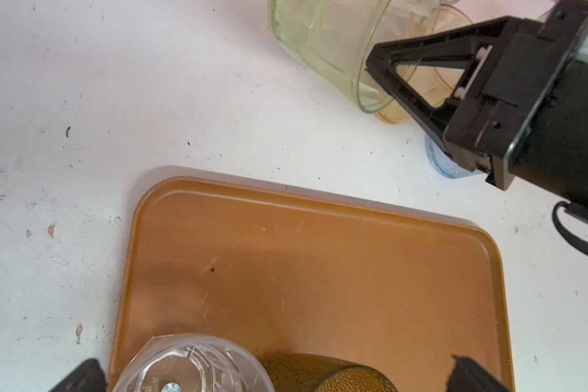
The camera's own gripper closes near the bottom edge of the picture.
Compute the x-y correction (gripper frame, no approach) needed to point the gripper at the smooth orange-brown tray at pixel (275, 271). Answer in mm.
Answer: Right: 2 mm / down: 102 mm.
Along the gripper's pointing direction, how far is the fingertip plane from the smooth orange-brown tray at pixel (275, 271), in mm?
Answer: 163 mm.
